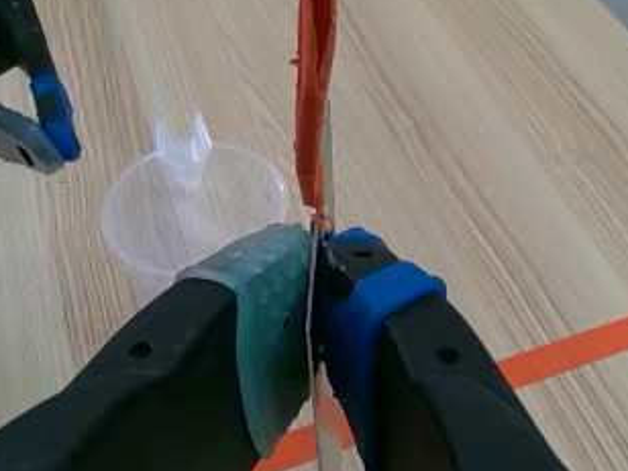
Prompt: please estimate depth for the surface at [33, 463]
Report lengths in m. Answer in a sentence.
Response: Looking through the camera, the surface at [33, 463] is about 0.071 m away.

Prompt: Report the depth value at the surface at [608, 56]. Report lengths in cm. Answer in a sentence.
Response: The surface at [608, 56] sits 63.1 cm from the camera.

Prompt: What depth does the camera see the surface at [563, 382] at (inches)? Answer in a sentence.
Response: The distance between the lens and the surface at [563, 382] is 17.5 in.

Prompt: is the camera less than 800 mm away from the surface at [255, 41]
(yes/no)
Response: yes

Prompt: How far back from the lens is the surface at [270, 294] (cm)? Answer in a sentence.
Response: The distance from the camera to the surface at [270, 294] is 11.0 cm.

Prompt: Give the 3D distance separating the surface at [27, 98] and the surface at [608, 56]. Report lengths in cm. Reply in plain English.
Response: Straight-line distance, the surface at [27, 98] to the surface at [608, 56]: 45.2 cm.

